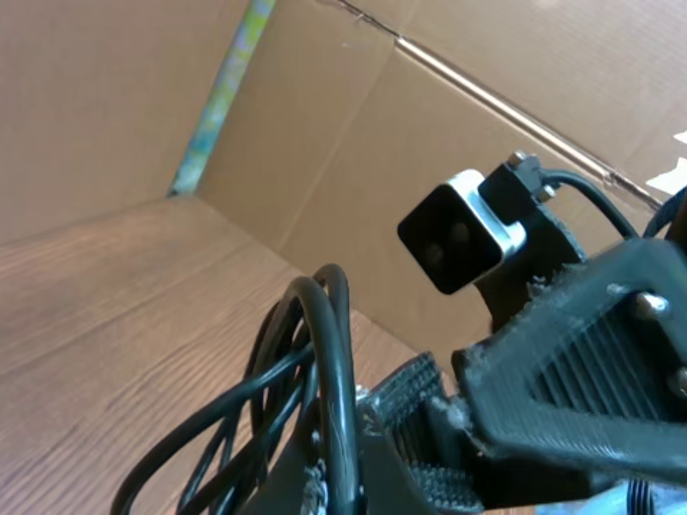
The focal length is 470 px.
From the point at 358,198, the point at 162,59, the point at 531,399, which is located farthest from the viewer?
the point at 358,198

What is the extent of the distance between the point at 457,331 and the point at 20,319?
2.133ft

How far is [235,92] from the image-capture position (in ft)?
2.74

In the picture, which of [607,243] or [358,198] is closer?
[607,243]

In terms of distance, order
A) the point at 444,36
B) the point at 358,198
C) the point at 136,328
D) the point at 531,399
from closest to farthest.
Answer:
the point at 531,399, the point at 136,328, the point at 444,36, the point at 358,198

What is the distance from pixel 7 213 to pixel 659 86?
2.840 ft

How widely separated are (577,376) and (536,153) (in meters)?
0.67

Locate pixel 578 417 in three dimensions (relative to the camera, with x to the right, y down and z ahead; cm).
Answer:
(5.1, 3.5, 10.0)

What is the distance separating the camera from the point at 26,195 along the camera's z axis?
57.9 centimetres

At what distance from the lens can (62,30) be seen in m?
0.49

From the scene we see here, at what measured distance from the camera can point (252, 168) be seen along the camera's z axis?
0.87 metres

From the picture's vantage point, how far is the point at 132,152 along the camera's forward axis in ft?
2.32

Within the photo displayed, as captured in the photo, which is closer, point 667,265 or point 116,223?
point 667,265

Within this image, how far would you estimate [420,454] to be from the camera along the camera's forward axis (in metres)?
0.18

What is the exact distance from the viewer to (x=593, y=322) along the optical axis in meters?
0.12

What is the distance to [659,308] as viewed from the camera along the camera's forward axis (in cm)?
11.8

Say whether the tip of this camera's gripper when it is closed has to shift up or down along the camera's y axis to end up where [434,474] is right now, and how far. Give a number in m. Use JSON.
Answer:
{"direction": "down", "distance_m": 0.048}

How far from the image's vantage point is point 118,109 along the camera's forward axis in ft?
2.05

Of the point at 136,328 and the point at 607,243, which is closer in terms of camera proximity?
the point at 136,328

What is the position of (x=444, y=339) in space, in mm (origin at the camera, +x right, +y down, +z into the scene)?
(184, 150, 847)

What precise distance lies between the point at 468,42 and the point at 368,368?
527 millimetres

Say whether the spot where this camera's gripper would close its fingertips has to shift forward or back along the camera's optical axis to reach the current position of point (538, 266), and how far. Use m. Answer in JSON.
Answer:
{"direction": "forward", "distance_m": 0.090}

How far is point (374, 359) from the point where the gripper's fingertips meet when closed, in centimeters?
70.7

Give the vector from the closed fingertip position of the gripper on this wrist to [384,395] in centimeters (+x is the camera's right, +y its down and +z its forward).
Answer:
(1.6, 1.9, 8.4)

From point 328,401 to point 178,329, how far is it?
59.5cm

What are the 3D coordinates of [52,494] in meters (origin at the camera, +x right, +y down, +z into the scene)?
(-0.253, 0.206, 0.403)

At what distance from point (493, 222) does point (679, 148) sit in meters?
0.63
